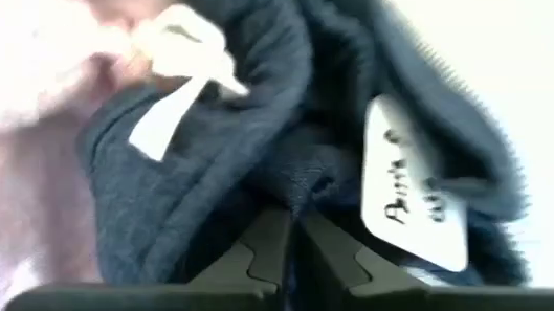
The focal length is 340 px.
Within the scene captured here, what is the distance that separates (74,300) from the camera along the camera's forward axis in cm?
3.2

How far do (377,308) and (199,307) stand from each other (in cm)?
2.9

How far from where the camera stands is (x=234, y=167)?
0.338 feet

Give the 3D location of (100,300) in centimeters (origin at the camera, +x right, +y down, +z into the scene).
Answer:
(-1.8, 1.5, 3.2)

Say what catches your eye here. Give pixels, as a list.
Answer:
- navy garment (225, 133)

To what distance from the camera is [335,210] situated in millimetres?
114

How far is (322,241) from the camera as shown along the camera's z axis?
0.251 ft

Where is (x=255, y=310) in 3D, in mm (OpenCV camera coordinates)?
(-2, 16, 33)

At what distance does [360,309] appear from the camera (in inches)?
2.18

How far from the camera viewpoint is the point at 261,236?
0.253ft

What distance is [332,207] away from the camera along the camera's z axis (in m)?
0.11

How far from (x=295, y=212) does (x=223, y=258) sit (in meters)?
0.04

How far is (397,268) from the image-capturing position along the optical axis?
0.213 ft

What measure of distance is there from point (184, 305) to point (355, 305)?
0.04m
